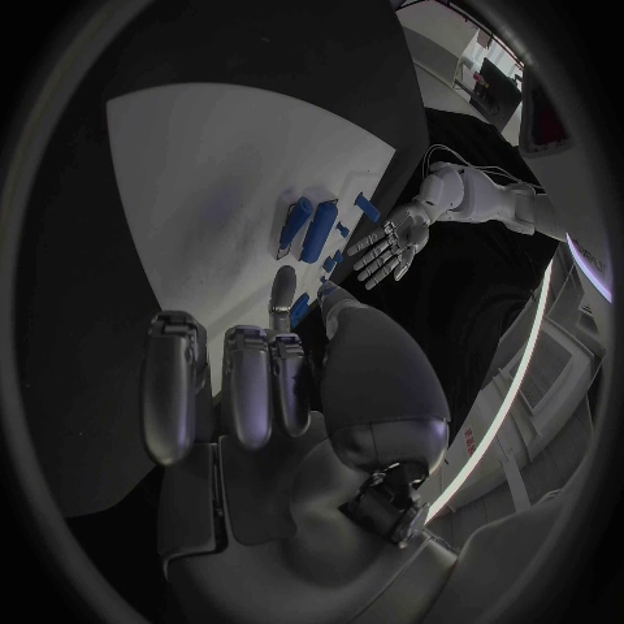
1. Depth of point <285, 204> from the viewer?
6.2 in
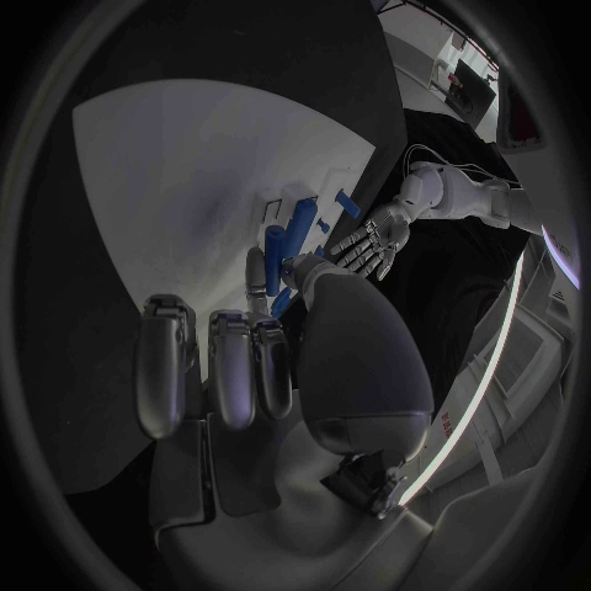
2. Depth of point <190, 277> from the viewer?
5.2 in
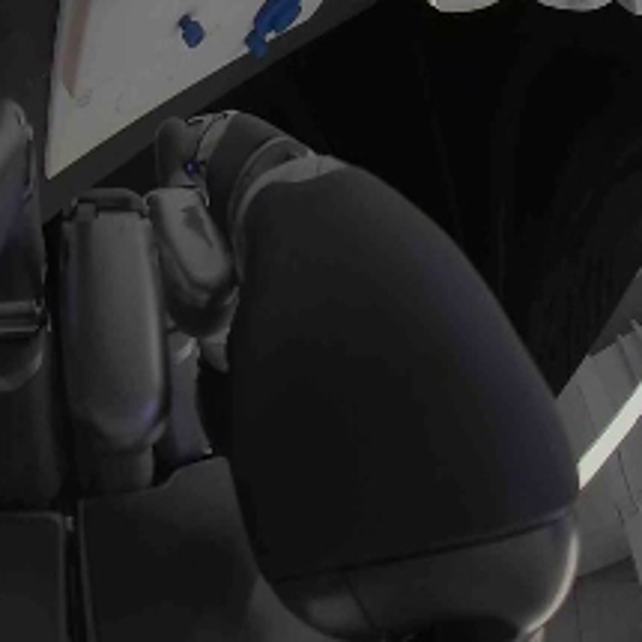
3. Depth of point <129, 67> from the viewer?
7.4 in
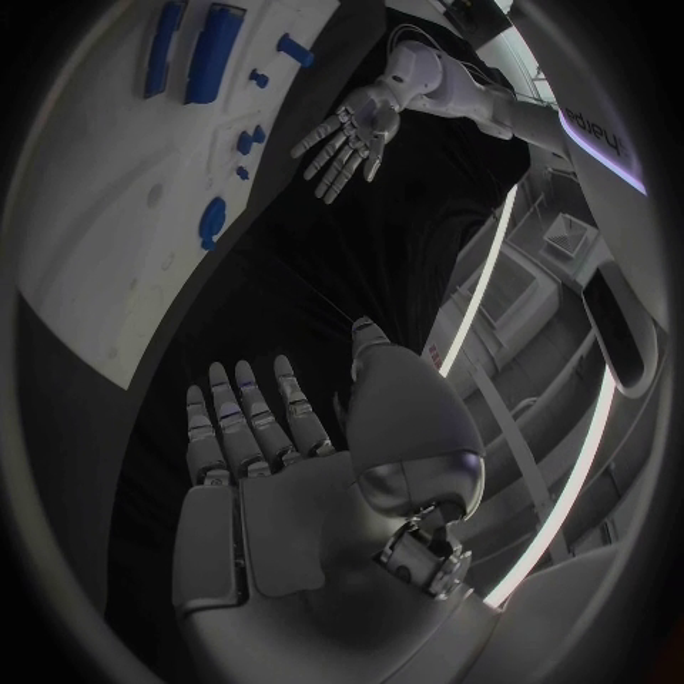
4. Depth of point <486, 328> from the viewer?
80.6 in
